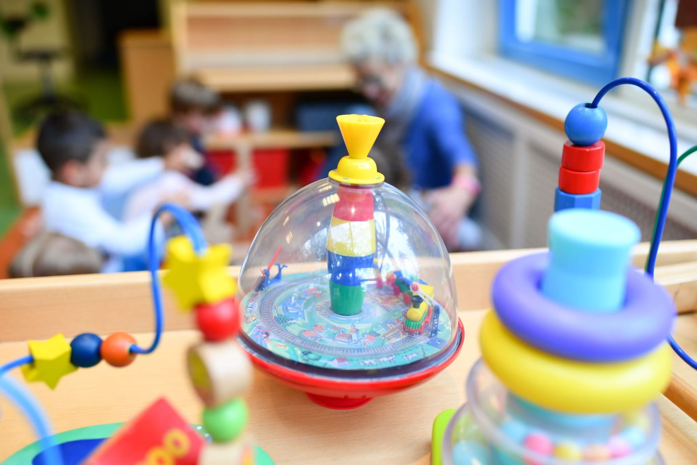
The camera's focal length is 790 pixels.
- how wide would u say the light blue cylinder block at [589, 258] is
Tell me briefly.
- Best guess: 44 millimetres.
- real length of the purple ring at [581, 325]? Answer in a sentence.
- It measures roughly 100 millimetres.
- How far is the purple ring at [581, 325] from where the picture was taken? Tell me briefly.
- Somewhere near 431 millimetres.
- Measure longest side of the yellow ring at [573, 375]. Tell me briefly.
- 101 millimetres or so.
